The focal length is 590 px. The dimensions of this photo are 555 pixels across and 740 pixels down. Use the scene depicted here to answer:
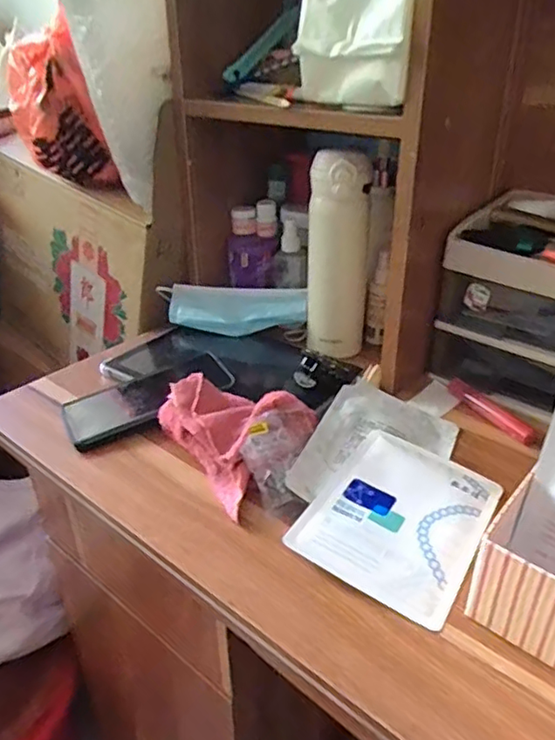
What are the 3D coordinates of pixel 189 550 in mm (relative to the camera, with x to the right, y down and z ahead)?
(-64, 132, 437)

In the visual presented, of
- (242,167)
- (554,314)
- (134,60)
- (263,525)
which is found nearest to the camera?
(263,525)

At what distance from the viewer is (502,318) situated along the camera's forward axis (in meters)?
0.578

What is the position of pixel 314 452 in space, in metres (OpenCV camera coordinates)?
(0.031, 0.068, 0.490)

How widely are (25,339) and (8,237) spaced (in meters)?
0.228

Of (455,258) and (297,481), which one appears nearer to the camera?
(297,481)

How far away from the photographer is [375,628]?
0.374 metres

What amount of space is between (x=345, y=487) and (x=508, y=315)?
0.248 metres

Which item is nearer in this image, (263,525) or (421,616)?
(421,616)

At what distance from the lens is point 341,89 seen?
0.516 m

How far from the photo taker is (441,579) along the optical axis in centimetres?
40.3

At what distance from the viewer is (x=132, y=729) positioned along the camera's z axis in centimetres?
79.7

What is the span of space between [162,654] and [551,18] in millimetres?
842

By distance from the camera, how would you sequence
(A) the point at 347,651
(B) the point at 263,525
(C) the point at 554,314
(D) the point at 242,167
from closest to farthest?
(A) the point at 347,651 < (B) the point at 263,525 < (C) the point at 554,314 < (D) the point at 242,167

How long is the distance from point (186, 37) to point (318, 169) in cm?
21.0

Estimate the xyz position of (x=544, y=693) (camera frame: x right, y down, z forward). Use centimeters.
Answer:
(15.0, 18.2, 33.6)

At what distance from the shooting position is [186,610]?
0.498m

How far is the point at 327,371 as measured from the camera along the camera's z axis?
605 millimetres

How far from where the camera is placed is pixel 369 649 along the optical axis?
0.360 meters

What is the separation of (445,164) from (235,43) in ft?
0.981

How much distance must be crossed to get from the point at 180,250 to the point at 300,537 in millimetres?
425

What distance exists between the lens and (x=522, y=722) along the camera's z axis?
32.1cm

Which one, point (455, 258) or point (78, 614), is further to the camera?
point (78, 614)
